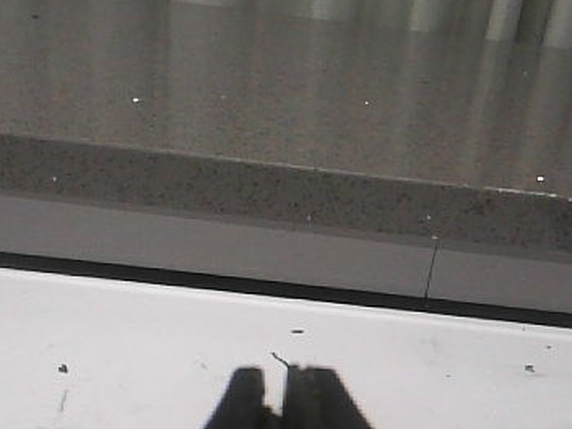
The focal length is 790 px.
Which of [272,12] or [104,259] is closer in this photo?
[104,259]

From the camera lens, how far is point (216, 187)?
1.713 ft

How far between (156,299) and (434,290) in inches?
7.51

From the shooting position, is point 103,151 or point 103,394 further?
point 103,151

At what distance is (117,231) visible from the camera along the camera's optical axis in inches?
21.24

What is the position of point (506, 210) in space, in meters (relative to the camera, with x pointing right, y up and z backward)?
(0.144, 0.003, -0.520)

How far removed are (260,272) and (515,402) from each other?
0.619 feet

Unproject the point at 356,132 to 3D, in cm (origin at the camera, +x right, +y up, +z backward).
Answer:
(5.3, 6.2, -60.4)

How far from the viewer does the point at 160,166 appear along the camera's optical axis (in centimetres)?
51.8

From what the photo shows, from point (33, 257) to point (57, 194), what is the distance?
2.17 inches

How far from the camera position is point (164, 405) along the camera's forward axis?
421mm

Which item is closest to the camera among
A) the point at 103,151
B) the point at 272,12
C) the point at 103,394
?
the point at 103,394

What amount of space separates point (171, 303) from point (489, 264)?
0.217 meters

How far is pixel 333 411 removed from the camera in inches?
4.07

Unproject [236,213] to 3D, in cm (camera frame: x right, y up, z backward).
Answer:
(-3.3, 0.0, -52.9)

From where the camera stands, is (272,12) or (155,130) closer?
(155,130)

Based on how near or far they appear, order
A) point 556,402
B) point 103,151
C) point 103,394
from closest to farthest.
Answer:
point 103,394 < point 556,402 < point 103,151

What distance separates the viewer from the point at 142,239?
54.1cm

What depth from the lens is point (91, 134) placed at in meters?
0.530

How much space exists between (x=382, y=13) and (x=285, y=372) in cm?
78.5

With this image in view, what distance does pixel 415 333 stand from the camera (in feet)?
1.709

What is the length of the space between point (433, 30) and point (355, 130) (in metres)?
0.565

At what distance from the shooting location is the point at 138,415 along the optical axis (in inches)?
16.14
